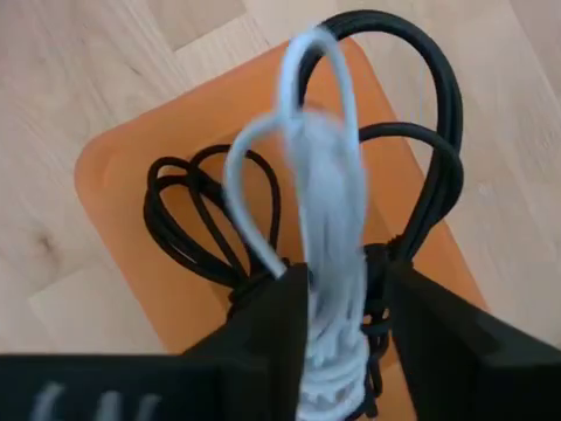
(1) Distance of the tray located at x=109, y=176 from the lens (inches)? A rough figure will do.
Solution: In this image, the depth of the tray located at x=109, y=176 is roughly 8 inches.
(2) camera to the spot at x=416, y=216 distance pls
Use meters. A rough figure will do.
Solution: The spot at x=416, y=216 lies at roughly 0.13 meters from the camera.
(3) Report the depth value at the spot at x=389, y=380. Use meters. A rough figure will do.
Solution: The distance from the camera to the spot at x=389, y=380 is 0.22 meters.
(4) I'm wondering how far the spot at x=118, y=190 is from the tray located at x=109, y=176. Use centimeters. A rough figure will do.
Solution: From the tray located at x=109, y=176 to the spot at x=118, y=190 it is 1 centimeter.
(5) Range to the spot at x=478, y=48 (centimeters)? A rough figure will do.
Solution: The spot at x=478, y=48 is at a depth of 21 centimeters.
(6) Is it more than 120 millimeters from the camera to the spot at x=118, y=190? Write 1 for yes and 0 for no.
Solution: 1
